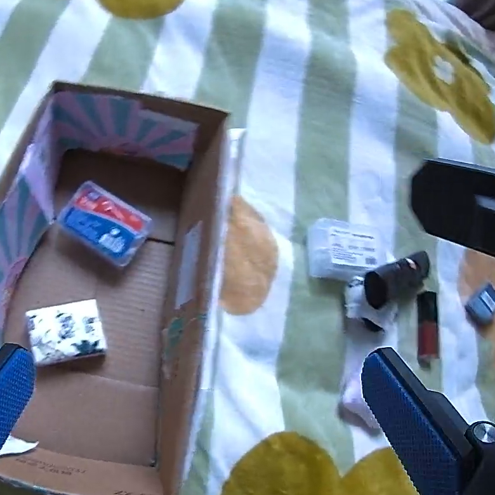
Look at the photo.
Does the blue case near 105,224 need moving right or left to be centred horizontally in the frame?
right
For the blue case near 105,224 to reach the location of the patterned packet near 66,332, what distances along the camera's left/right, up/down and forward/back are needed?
left by 26 mm, down by 98 mm, back by 46 mm
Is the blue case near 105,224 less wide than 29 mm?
no
